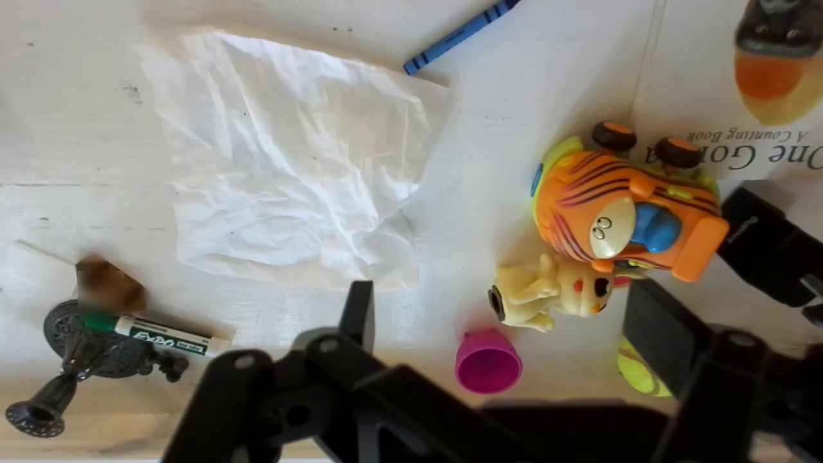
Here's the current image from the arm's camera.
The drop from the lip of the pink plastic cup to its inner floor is 0.02 metres.
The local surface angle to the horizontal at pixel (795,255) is 57 degrees.
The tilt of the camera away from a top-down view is 31 degrees.
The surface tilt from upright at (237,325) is 90 degrees.
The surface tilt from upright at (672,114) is 85 degrees.
